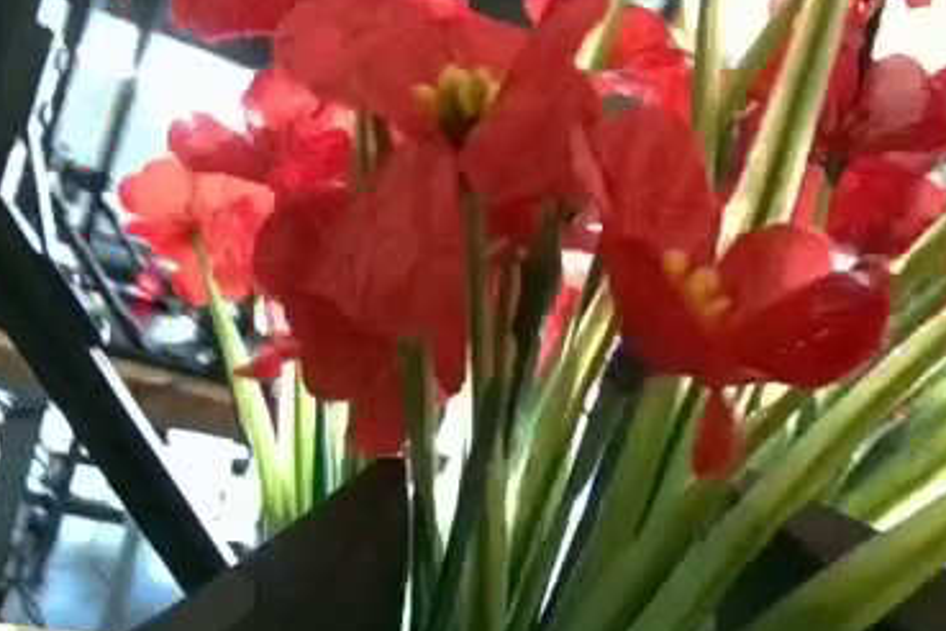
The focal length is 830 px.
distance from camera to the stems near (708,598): 0.09 metres
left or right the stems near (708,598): Right
